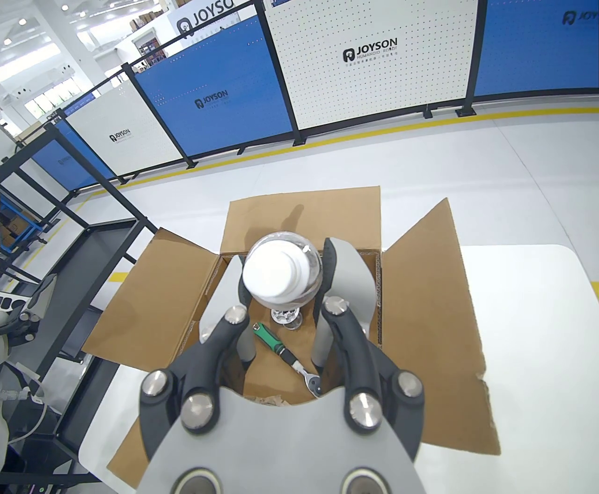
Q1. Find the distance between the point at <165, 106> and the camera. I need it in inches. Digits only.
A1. 91.1

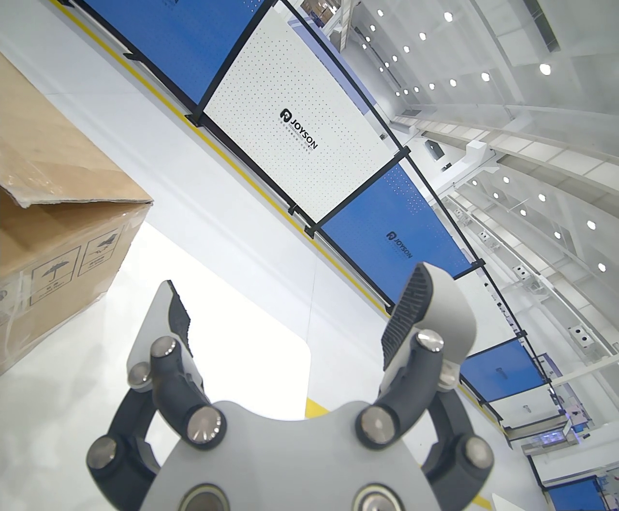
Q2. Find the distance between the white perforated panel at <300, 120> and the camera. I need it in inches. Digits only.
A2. 67.1

